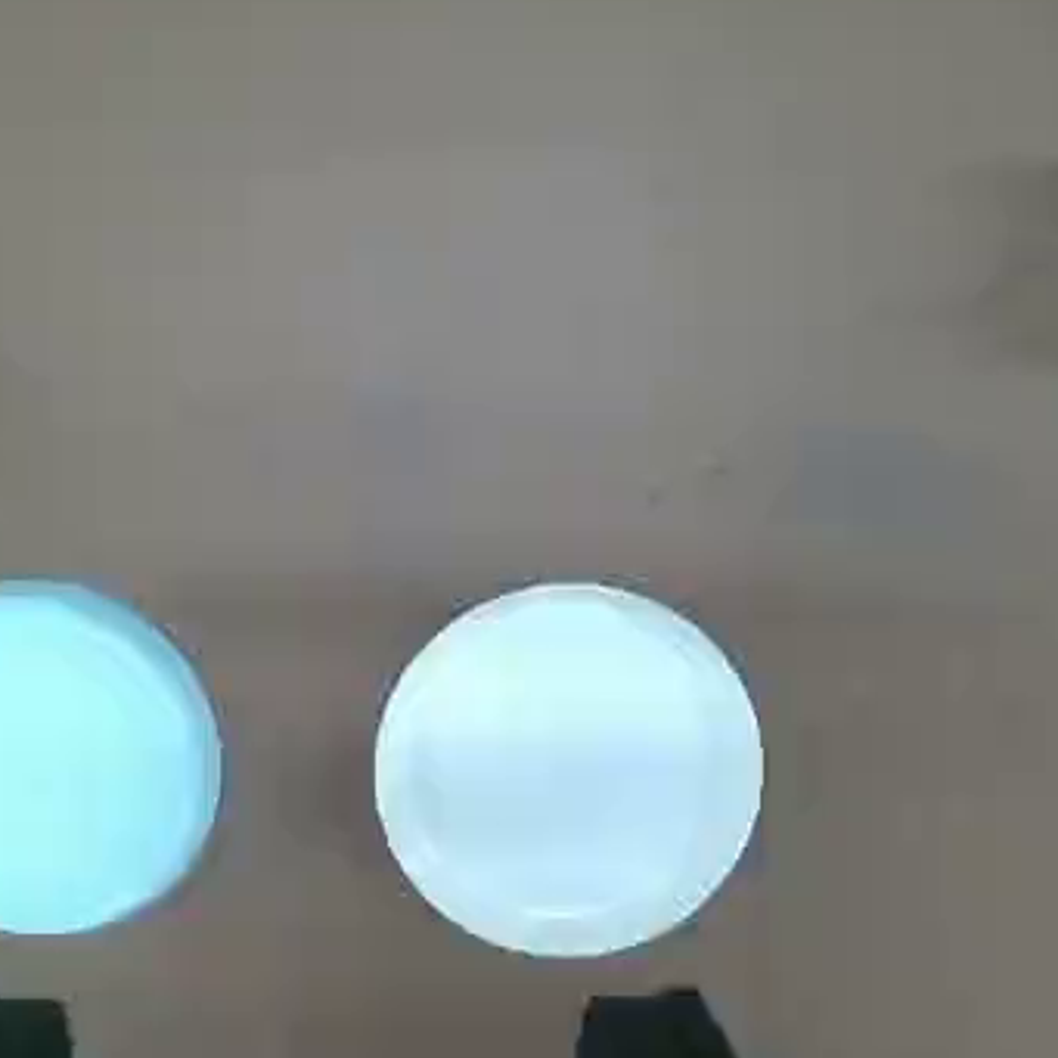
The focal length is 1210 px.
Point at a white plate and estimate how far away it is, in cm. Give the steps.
Location: (569, 761)
Opposite edges: (376, 769), (761, 769)
Size in pixels = 761 - 376 = 385 px
True size ~ 18.5 cm
Depth = focal length * true size / size in pixels = 1210 * 18.5 / 385 = 58.1 cm
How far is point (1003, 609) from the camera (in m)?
0.572
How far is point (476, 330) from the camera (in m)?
0.557
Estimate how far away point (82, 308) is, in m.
0.563
